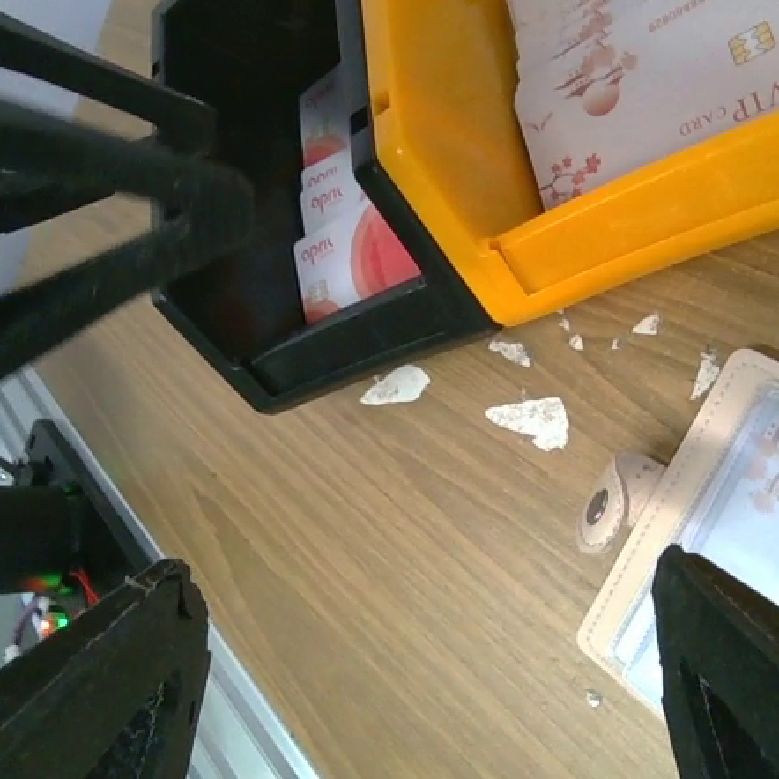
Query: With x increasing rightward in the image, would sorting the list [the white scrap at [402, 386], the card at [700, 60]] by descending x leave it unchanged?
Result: No.
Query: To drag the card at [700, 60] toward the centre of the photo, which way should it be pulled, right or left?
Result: Left.
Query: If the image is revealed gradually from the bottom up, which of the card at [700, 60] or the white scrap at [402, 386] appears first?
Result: The white scrap.
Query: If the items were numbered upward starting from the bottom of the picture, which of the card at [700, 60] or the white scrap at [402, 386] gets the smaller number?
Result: The white scrap.
